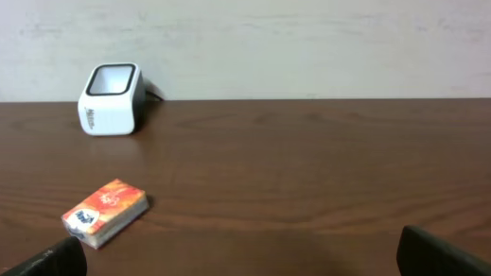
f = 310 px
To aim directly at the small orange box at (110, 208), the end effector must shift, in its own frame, down.
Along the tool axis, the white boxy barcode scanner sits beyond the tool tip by 39.2cm.
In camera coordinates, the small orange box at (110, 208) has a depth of 31.2cm.
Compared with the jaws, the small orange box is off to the left.
